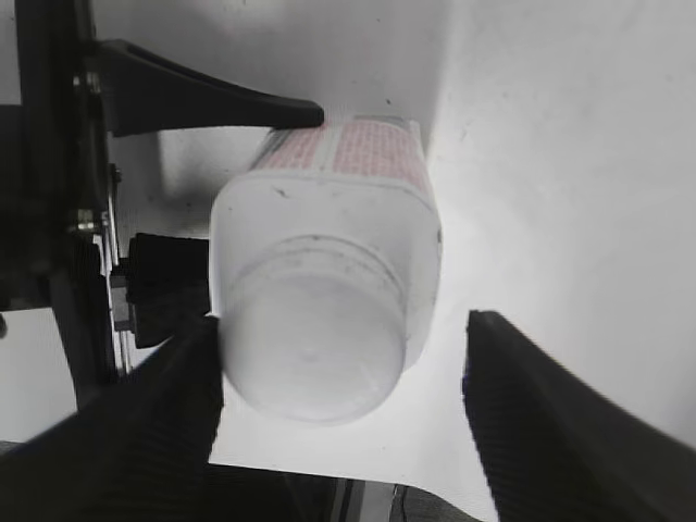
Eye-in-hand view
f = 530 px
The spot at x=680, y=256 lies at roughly 221 mm from the camera.
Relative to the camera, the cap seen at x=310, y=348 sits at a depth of 105 mm.
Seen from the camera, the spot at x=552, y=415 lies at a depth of 78 mm.
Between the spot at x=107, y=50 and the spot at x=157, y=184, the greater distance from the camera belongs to the spot at x=157, y=184.
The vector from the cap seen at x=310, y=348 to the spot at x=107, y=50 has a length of 107 mm.
